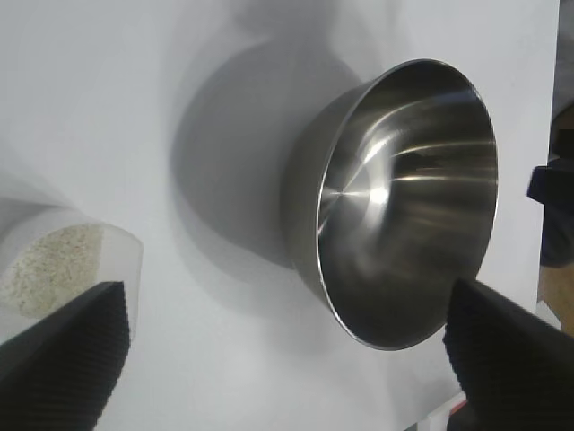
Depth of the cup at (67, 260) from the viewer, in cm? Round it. 25 cm
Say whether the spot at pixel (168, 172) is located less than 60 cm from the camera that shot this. Yes
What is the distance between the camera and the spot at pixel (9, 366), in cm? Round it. 8 cm
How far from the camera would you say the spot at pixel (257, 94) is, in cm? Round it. 36 cm
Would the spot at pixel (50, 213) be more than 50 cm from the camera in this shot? No
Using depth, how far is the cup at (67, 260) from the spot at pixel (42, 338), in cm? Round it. 18 cm
